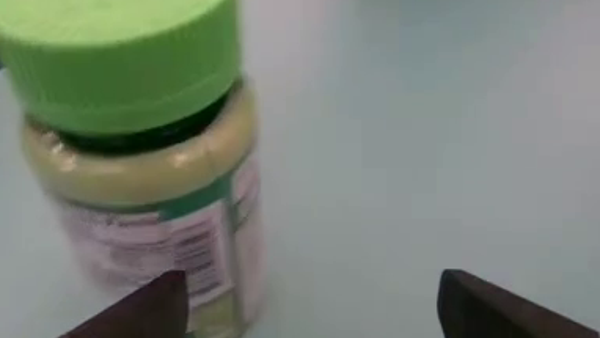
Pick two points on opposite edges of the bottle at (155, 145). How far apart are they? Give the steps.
True size ~ 4.3 cm
Edge pixels: (30, 165), (255, 131)
Size in pixels = sqrt((255 - 30)**2 + (165 - 131)**2) = 228 px
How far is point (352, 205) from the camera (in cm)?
17.6
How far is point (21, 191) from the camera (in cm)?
18.8
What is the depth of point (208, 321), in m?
0.13
